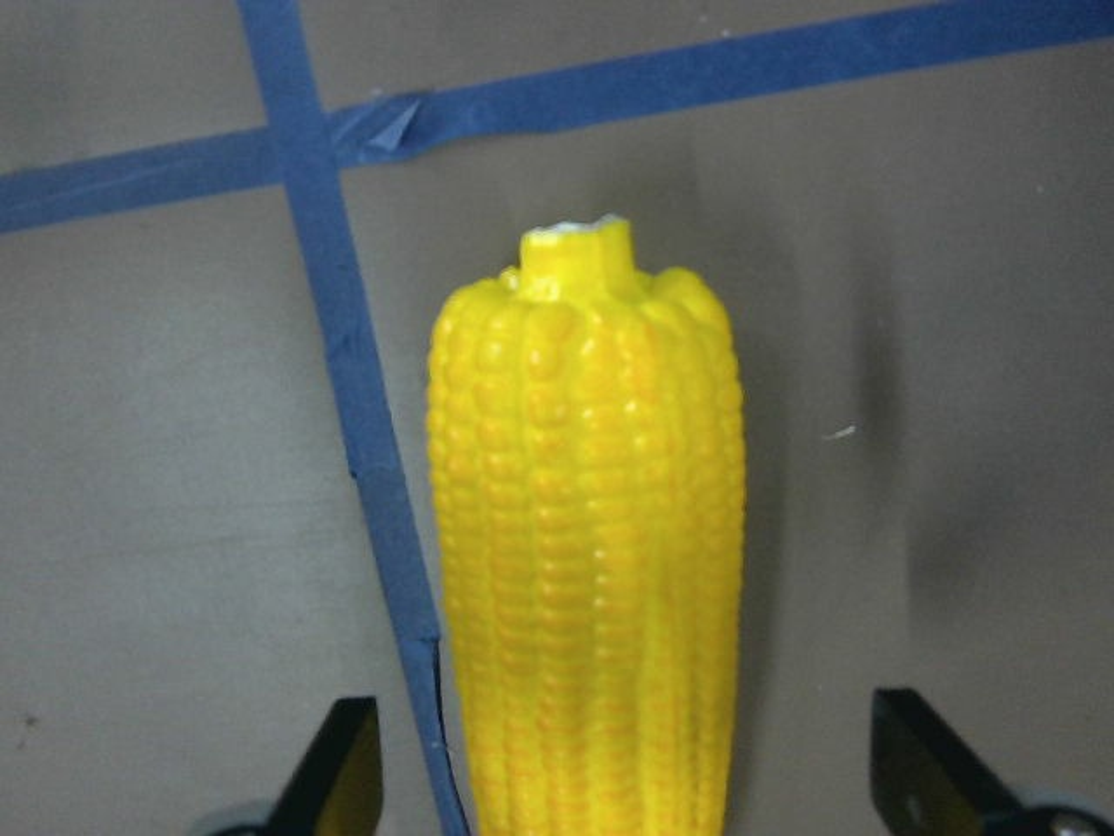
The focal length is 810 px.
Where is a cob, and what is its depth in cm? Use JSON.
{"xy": [585, 417], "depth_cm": 11.3}
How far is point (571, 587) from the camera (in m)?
0.119
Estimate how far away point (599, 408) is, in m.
0.113
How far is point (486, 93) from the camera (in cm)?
14.1
